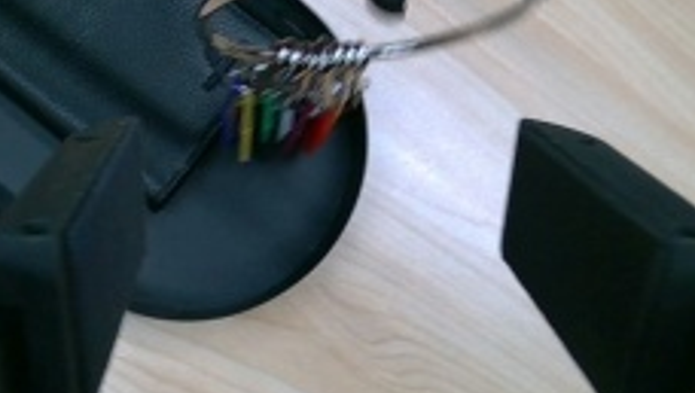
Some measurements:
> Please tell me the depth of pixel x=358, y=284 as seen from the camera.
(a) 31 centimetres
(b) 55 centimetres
a
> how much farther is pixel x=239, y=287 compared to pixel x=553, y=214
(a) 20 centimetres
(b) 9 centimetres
a
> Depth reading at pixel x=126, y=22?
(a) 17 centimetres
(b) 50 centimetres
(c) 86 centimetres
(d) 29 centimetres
d
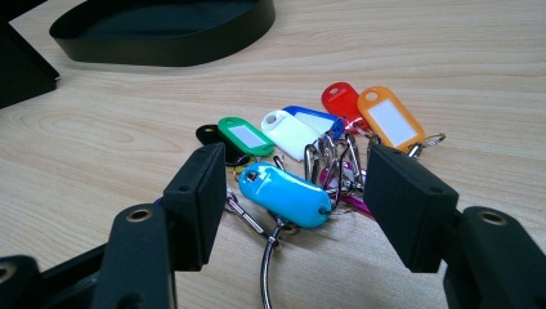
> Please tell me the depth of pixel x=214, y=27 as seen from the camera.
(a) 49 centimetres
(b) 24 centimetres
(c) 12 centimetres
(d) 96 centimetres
b
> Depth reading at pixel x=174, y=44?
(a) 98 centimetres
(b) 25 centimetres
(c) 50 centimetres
b
